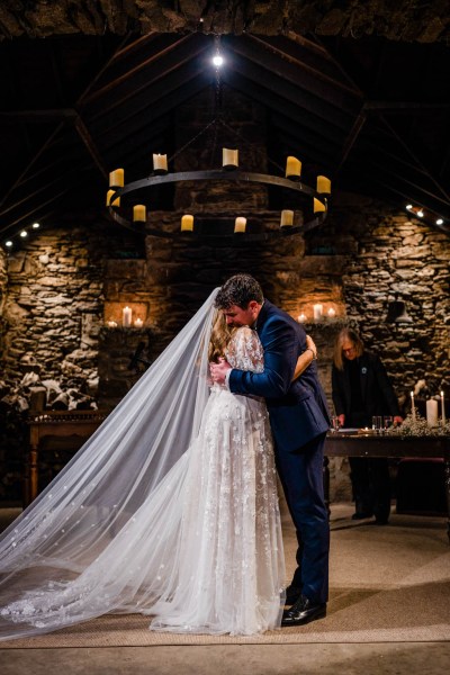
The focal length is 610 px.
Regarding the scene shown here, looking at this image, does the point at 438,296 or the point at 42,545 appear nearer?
the point at 42,545

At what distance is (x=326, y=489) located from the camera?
16.2 feet

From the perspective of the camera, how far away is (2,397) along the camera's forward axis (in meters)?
8.07

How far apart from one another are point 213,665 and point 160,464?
3.63ft

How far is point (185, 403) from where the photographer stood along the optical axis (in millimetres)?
3158

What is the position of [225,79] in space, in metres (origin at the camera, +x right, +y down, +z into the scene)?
(0.01, -3.60, 8.55)

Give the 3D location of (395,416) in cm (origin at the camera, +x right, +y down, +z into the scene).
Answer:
(135, 63, 485)

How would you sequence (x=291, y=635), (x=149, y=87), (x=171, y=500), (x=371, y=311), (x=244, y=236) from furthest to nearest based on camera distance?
(x=371, y=311) → (x=149, y=87) → (x=244, y=236) → (x=171, y=500) → (x=291, y=635)

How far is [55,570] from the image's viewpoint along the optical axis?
10.3 ft

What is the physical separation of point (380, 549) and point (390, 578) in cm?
81

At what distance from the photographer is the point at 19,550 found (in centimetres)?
297

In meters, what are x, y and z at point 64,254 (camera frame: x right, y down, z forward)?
(-2.42, -1.25, 9.24)

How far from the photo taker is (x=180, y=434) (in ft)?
10.3

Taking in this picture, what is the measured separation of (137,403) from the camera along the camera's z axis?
3.19 meters

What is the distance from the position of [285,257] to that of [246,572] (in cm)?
604

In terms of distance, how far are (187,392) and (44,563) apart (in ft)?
3.59

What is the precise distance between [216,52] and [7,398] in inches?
207

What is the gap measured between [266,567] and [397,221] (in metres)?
7.58

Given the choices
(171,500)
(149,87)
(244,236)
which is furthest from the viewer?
(149,87)

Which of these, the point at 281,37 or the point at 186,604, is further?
the point at 281,37

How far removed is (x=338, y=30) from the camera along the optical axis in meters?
2.91

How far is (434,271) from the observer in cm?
913

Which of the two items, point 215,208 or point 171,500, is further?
point 215,208
